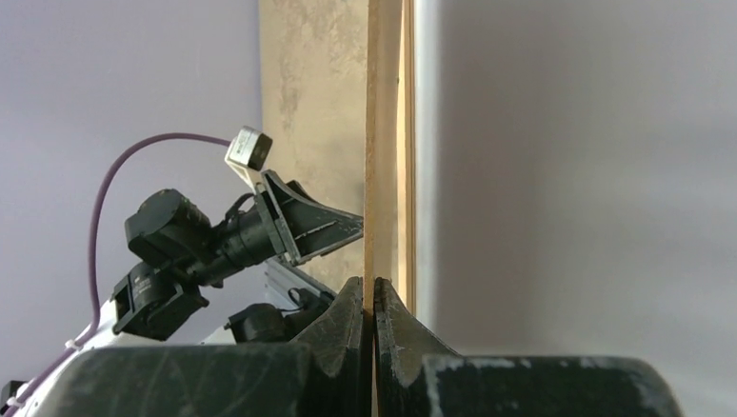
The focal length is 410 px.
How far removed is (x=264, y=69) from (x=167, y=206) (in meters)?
0.49

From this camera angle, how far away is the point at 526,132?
0.33 m

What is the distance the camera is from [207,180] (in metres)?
0.82

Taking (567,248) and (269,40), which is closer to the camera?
(567,248)

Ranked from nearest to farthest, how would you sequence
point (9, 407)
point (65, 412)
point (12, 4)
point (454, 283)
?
1. point (65, 412)
2. point (454, 283)
3. point (9, 407)
4. point (12, 4)

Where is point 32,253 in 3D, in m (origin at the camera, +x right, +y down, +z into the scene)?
(-0.561, 0.076, 0.691)

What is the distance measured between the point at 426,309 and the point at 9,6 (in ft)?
2.50

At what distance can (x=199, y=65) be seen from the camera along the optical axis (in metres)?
0.79

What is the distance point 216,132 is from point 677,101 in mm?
762

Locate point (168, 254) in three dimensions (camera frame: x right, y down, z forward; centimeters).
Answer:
(-20.2, 4.7, 41.8)

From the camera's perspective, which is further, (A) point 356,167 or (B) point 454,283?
(A) point 356,167

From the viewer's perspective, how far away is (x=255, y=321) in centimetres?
59.6

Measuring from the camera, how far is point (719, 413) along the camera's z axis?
232 millimetres

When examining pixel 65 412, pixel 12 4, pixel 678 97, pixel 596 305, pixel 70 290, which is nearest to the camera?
pixel 65 412

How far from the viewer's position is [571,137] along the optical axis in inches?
11.64

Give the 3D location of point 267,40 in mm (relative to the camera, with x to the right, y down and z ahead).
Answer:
(-192, -317, 786)

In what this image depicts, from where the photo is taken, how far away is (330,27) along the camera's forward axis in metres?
0.58

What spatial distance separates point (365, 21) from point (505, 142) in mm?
264

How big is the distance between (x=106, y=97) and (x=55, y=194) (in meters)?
0.18

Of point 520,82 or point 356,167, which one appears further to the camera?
point 356,167

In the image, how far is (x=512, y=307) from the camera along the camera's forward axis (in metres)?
0.35

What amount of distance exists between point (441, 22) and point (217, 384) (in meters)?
0.42

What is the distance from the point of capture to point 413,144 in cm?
43.8
